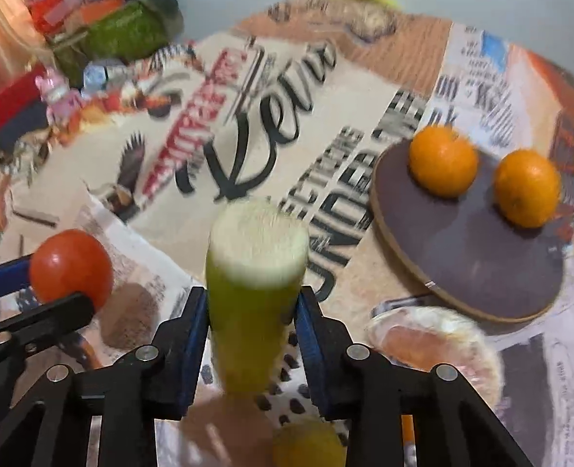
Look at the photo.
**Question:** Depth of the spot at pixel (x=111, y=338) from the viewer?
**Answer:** Roughly 6.9 inches.

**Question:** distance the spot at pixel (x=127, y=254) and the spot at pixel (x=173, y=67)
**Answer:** Roughly 10.0 inches.

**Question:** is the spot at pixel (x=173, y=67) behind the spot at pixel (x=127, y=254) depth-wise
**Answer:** Yes.

